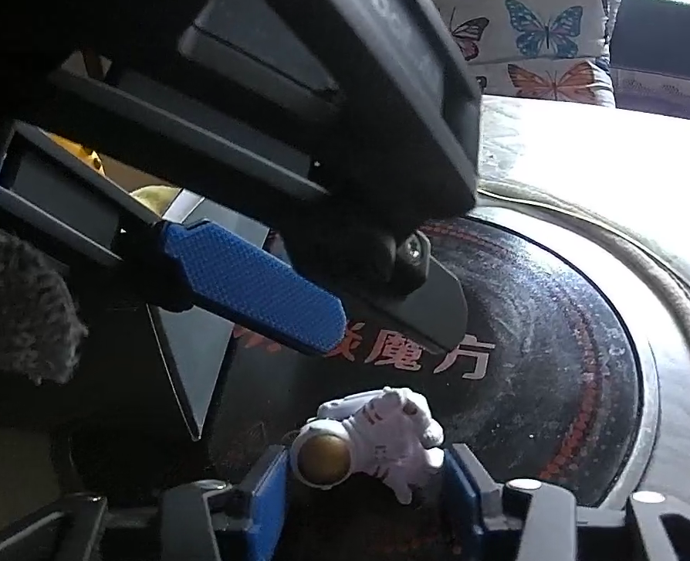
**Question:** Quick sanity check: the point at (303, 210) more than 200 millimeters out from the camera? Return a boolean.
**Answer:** false

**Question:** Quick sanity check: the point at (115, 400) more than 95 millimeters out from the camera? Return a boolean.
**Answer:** true

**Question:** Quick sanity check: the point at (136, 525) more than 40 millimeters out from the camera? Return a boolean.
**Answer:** true

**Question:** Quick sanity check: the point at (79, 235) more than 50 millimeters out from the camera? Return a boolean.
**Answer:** true

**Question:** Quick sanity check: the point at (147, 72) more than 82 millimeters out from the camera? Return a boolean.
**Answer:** false

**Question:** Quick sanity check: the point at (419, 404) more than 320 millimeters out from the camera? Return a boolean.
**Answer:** false

